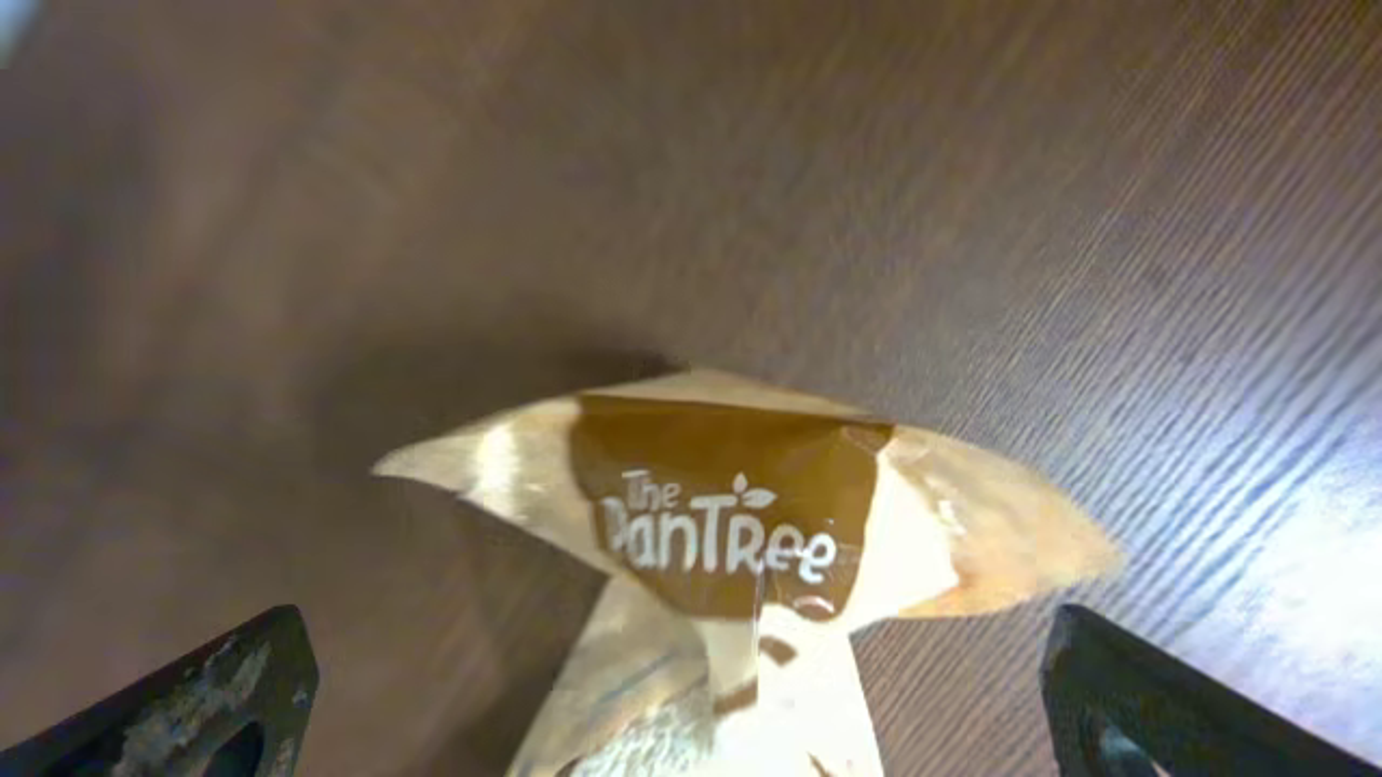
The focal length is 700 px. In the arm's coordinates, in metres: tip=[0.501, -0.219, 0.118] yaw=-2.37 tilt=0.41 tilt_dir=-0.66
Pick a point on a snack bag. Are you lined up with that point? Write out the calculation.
Snack bag: at (784, 519)
Going straight down, the gripper lands at: (699, 549)
Offset right in the picture: about 0.018 m
Offset up in the picture: about 0.007 m
Picture right, in the arm's axes = (cos(yaw), sin(yaw)) = (cos(-2.37), sin(-2.37)) = (-0.717, -0.697)
Picture up, in the arm's axes = (-sin(yaw), cos(yaw)) = (0.697, -0.717)
Move = offset right * picture right + offset up * picture up = 0.018 * (-0.717, -0.697) + 0.007 * (0.697, -0.717) = (-0.008, -0.018) m
Target = tip + move = (0.501, -0.219) + (-0.008, -0.018) = (0.493, -0.237) m
Distance to move = sqrt((-0.008)^2 + (-0.018)^2) = 0.01970 m
Lined up (within 0.02 m)? 0.01970 < 0.02, so yes
